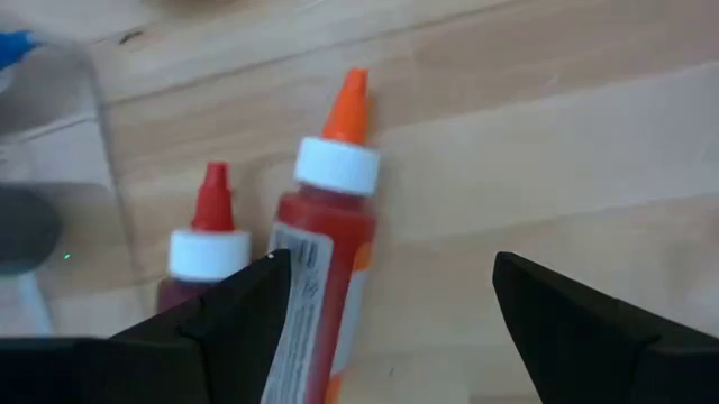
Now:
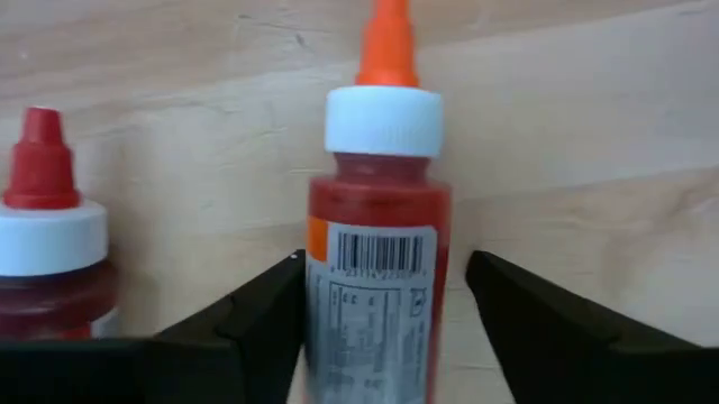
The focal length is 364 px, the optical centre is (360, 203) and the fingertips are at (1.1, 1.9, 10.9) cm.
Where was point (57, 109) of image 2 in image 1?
[231, 162]
